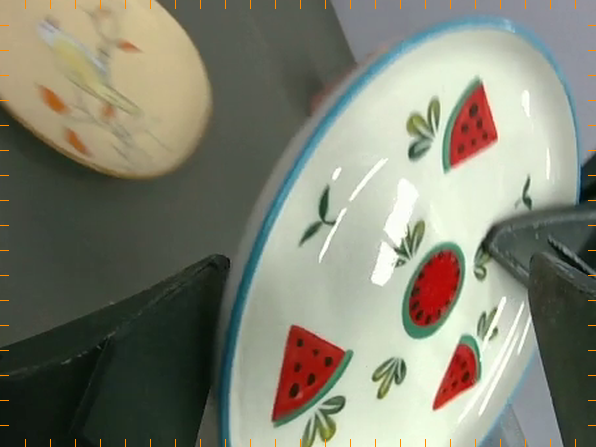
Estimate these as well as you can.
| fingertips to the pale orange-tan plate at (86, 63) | 16.0 in |
